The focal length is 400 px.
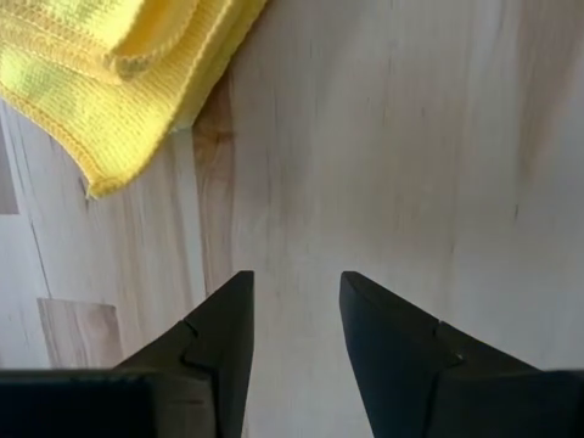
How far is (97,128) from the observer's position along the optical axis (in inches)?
5.41

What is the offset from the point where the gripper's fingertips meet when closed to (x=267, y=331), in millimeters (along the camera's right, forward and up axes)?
(-13, 45, -24)

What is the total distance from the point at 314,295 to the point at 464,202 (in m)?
0.060

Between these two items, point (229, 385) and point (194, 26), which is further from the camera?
point (194, 26)

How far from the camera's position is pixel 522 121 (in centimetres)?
11.9

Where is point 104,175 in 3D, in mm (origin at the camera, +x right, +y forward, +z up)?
(-66, 135, 15)

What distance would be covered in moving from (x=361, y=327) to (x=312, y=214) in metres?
0.057

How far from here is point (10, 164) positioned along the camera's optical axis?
162mm

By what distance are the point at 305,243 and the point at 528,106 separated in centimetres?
8.0

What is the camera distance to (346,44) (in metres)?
0.123

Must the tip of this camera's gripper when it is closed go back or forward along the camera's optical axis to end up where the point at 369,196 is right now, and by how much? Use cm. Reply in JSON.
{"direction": "forward", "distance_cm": 2.4}

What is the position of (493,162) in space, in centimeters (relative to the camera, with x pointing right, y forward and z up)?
(6.1, 12.3, 1.7)

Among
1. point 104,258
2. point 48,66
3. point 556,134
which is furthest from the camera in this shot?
point 104,258

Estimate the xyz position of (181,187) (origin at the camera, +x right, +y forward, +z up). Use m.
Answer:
(-0.042, 0.147, 0.012)

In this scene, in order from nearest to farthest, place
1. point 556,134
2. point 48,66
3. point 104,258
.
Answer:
point 556,134 < point 48,66 < point 104,258

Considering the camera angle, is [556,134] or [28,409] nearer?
[28,409]

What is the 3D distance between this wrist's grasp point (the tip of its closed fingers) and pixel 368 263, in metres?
0.037

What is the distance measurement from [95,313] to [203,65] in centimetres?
11.9

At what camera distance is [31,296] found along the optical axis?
17.8cm

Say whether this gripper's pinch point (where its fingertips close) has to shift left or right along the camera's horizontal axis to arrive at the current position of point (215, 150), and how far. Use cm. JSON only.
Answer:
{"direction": "left", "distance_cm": 3.1}

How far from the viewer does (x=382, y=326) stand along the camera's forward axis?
0.078 meters

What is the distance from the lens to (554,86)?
11.5 centimetres

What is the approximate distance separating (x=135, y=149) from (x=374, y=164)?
3.21 inches

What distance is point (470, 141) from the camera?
0.403 ft

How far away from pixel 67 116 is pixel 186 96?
0.172 ft

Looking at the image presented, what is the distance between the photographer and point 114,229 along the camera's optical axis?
0.158 meters

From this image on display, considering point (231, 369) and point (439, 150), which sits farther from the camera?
point (439, 150)
